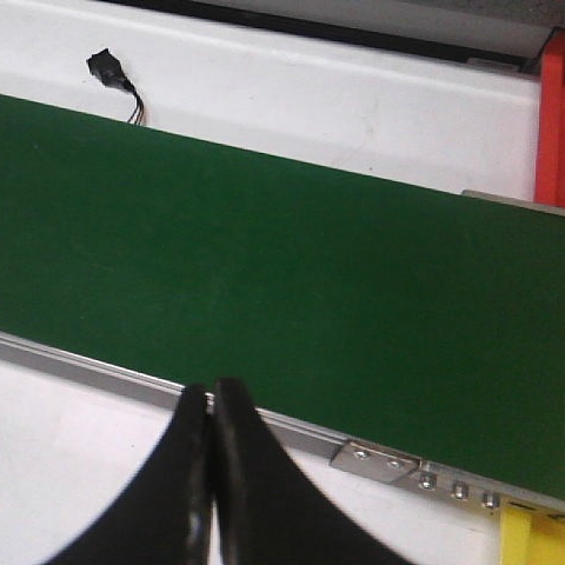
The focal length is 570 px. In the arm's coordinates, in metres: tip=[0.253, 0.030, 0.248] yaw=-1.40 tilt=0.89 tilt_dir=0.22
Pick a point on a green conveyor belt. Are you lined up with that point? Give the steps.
Green conveyor belt: at (394, 314)
Where the gripper would land if lowered vertically: (241, 524)
Offset right in the image ≈ 0.081 m
Offset up in the image ≈ 0.093 m
Image right, in the arm's axes = (cos(yaw), sin(yaw)) = (cos(-1.40), sin(-1.40)) = (0.170, -0.985)
Image up, in the arm's axes = (-sin(yaw), cos(yaw)) = (0.985, 0.170)
Move = offset right · image right + offset up · image up = 0.081 · (0.170, -0.985) + 0.093 · (0.985, 0.170) = (0.105, -0.064) m
Target = tip + move = (0.253, 0.030) + (0.105, -0.064) = (0.358, -0.034) m
Length of the move = √(0.105² + (-0.064)²) = 0.123 m
Lined up (within 0.02 m)? 0.123 ≥ 0.02, so no
